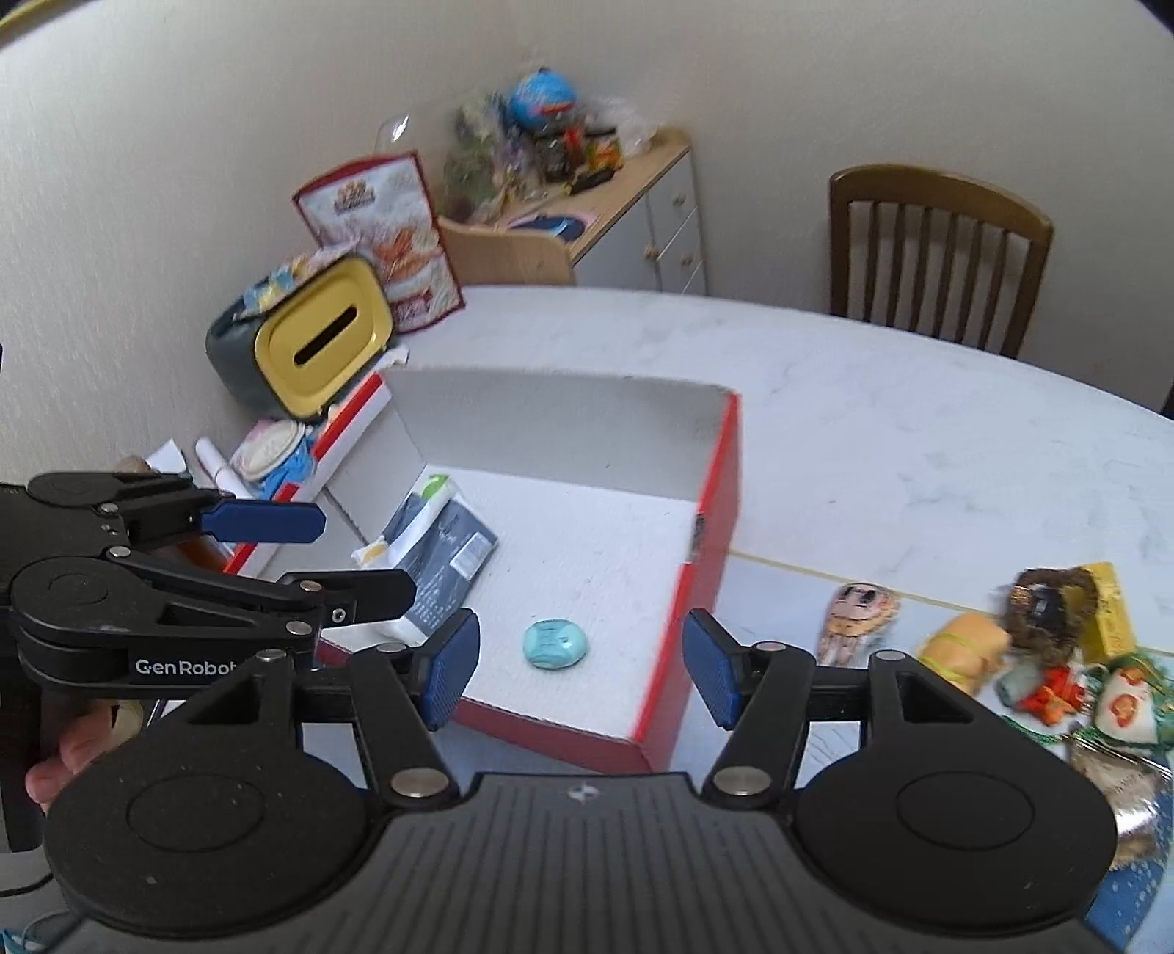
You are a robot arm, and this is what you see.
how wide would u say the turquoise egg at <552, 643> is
4 cm
